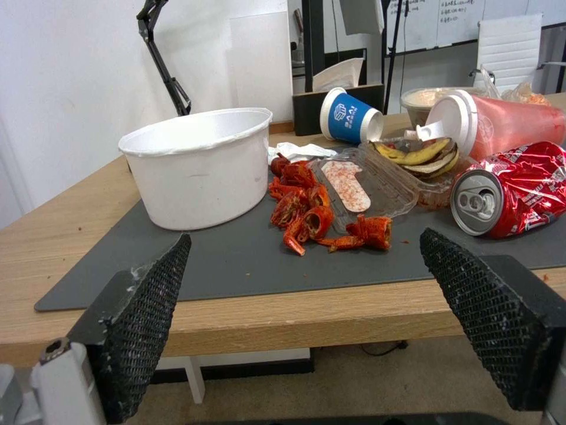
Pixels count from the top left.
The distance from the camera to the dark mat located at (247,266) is 0.300 metres.
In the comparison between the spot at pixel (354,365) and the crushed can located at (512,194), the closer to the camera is the crushed can located at (512,194).
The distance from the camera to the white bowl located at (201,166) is 0.332 metres.
